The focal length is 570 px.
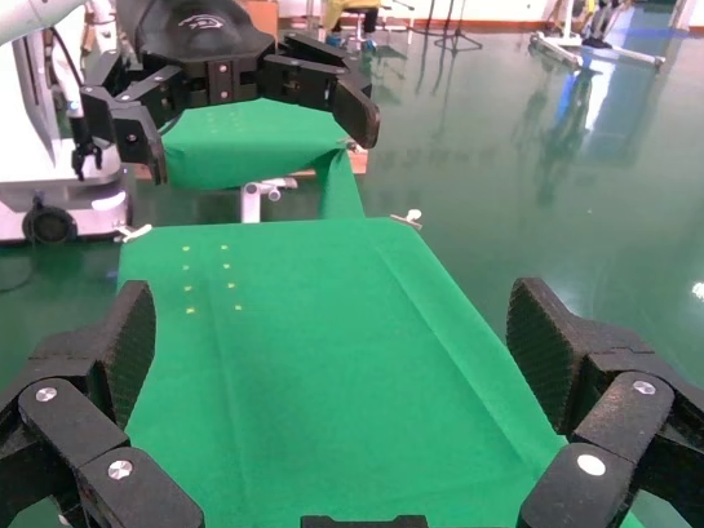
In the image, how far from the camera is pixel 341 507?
598 mm

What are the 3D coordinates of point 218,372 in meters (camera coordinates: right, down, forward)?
(-0.181, 0.147, 0.750)

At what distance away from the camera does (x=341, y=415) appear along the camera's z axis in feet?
2.309

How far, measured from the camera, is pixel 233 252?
100.1cm

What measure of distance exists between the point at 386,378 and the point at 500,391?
146 mm

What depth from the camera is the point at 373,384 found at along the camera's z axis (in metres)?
0.752

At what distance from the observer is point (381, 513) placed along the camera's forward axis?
595mm

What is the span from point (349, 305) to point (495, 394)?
257mm

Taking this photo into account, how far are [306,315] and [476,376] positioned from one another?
26.1cm

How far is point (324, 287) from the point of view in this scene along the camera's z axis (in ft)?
3.027

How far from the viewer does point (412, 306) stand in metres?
0.894

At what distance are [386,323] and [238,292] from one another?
0.803 ft

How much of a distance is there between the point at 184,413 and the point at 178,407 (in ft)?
0.049

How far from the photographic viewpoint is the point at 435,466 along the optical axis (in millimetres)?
650

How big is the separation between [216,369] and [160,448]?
0.140 metres

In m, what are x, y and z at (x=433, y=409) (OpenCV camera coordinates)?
(0.100, 0.183, 0.719)

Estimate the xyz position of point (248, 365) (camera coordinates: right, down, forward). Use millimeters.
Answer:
(-143, 141, 766)

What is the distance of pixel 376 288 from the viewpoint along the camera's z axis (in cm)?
92.9
